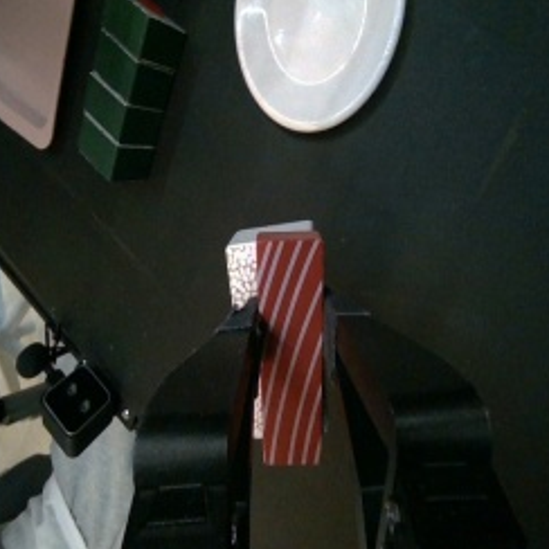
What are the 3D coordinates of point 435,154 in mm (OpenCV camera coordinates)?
(82, -46, 179)

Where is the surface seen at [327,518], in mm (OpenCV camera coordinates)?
(37, 126, 244)

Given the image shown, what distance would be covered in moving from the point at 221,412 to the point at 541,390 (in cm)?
17.1

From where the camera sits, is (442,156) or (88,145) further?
(88,145)

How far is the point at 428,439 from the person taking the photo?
2.82 inches

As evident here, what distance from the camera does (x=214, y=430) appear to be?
0.07 m

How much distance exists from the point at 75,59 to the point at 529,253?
33.8cm

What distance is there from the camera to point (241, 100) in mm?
227

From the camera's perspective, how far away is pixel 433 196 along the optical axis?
0.18 m

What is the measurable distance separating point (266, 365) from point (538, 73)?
0.15 metres

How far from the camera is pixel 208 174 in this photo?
247 mm

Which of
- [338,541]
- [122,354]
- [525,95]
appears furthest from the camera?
[122,354]

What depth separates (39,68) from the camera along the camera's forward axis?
0.980 feet

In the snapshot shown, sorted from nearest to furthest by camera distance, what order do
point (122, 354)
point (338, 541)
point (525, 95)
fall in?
point (525, 95) < point (338, 541) < point (122, 354)

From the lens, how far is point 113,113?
0.23 metres

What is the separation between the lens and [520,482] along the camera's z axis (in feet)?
0.60

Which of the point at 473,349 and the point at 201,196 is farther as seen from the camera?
the point at 201,196

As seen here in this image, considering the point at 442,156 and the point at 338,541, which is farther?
the point at 338,541

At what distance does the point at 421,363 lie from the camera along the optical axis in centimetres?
8.7

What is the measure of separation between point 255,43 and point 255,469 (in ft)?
0.73

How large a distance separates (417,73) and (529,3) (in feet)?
0.16

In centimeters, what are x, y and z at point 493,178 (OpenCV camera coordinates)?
(10.5, -3.4, 16.8)
